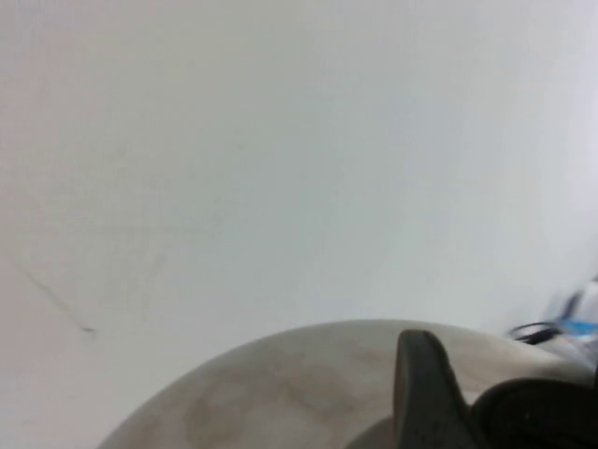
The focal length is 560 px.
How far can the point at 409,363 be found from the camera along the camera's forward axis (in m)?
0.096
